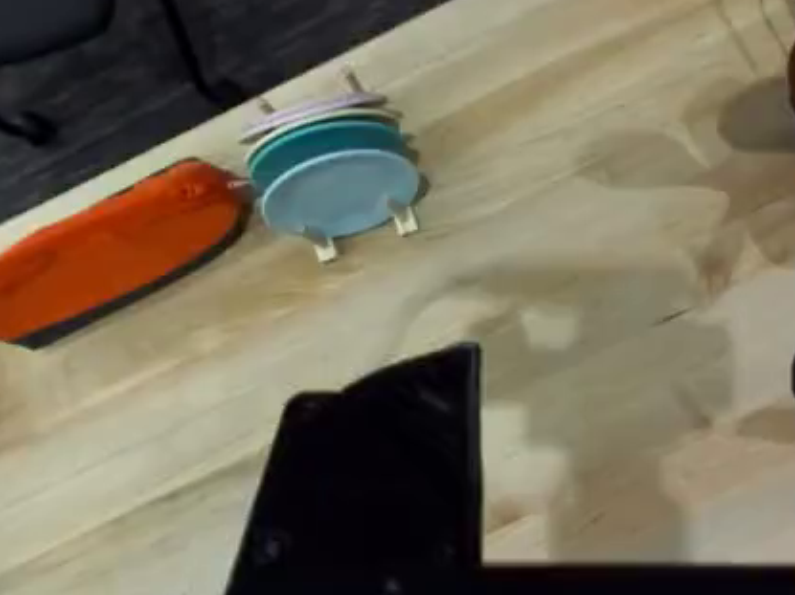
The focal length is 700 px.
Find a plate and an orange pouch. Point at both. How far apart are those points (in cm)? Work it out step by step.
Plate: pixel (330, 198), depth ~ 50.1 cm
Orange pouch: pixel (92, 263), depth ~ 51.5 cm
Difference in the image plane ~ 18.4 cm
Depth difference = 51.5 - 50.1 = 1.4 cm
Total distance = sqrt(difference in the image plane**2 + depth difference**2) = sqrt(18.4**2 + 1.4**2) = 18.5 cm
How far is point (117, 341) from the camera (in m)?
0.583
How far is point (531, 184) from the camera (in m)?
0.566
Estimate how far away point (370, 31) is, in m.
1.546
